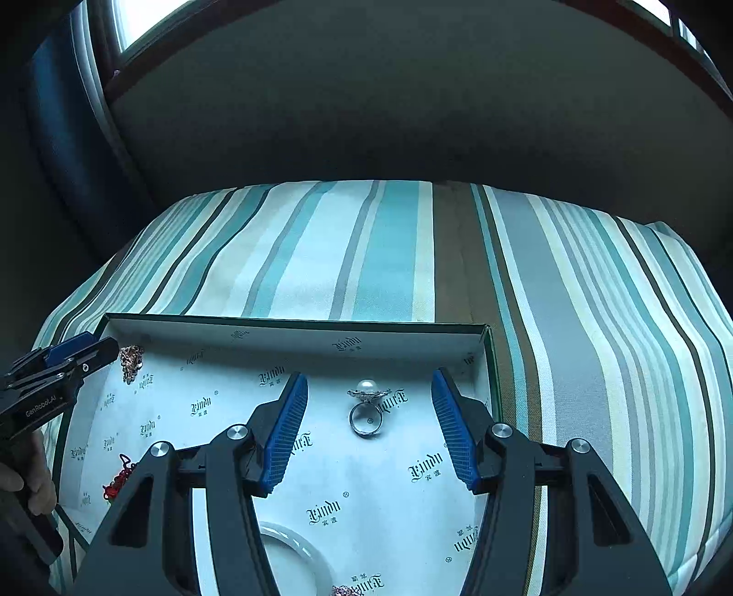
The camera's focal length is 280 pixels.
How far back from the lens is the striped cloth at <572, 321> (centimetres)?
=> 18.0 centimetres
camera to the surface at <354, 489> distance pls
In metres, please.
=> 0.126 metres
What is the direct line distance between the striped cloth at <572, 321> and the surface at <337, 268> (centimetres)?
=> 19.8 centimetres
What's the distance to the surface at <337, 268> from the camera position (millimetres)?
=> 228 millimetres
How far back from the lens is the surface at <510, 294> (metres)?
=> 0.208 metres
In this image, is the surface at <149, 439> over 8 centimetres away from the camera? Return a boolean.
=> True
